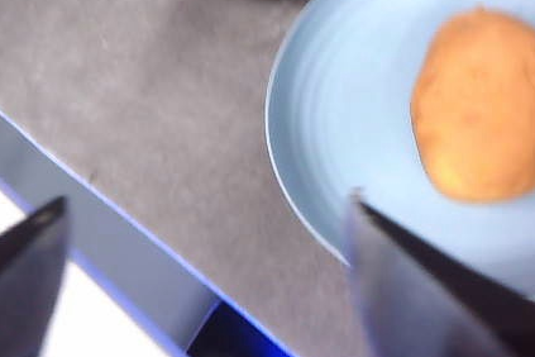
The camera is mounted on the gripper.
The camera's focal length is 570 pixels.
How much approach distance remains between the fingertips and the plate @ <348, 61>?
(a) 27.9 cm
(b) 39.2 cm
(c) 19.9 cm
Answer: c
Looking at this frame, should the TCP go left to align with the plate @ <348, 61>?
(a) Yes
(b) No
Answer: b
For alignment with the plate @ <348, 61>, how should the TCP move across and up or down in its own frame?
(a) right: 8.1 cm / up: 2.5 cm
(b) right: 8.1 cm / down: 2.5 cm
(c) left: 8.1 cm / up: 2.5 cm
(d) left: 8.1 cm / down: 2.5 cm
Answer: b
